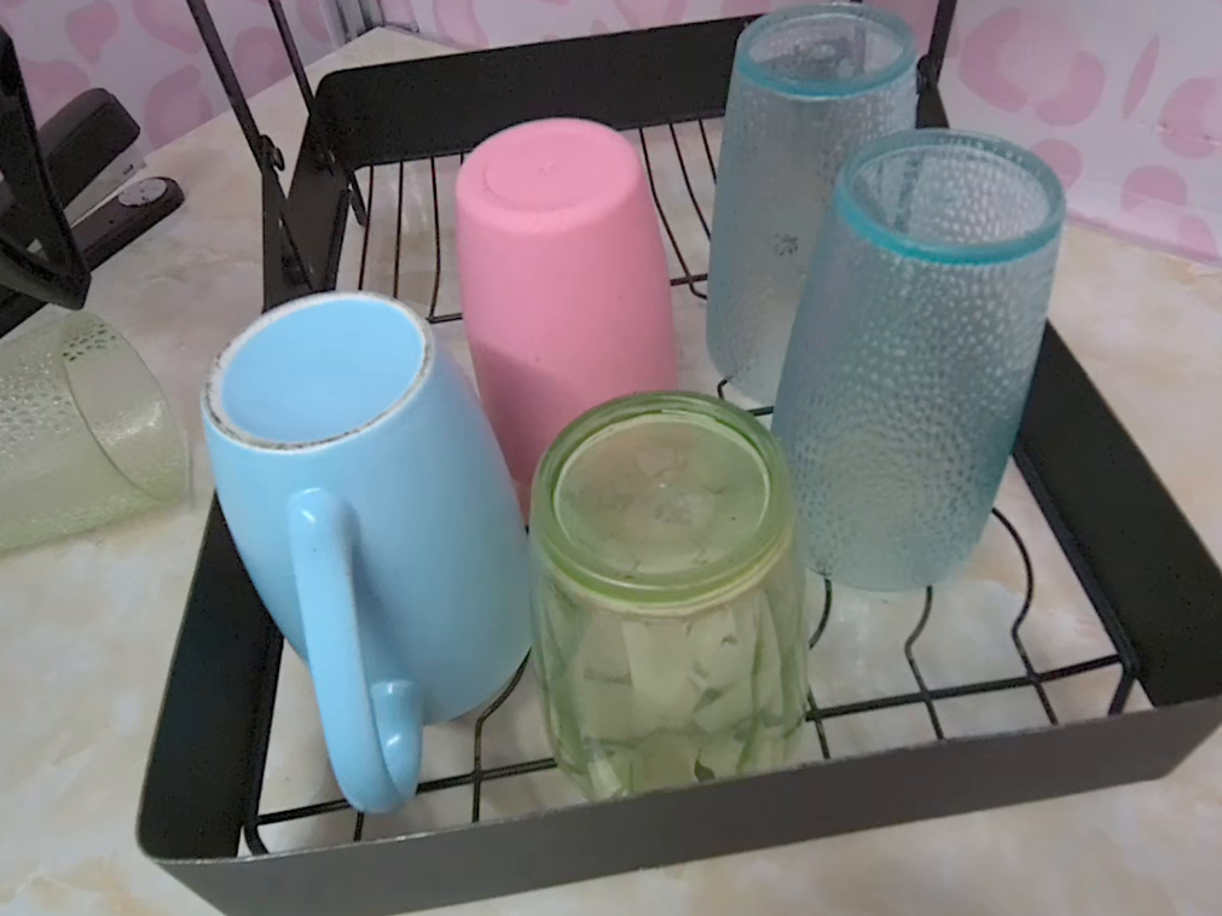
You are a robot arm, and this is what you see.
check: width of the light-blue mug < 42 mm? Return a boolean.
False
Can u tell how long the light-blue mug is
123 mm.
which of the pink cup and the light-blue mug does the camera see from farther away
The pink cup.
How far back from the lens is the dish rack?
257 mm.
